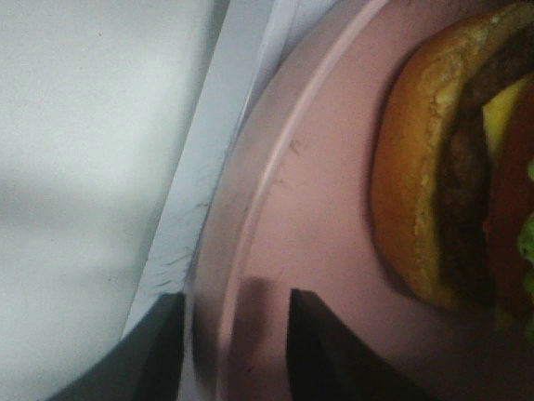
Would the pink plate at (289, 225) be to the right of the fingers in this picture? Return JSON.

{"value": true}

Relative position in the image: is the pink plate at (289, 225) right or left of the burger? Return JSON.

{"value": "left"}

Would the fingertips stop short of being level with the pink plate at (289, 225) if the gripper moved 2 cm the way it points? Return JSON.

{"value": true}

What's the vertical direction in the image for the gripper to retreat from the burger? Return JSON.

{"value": "down"}

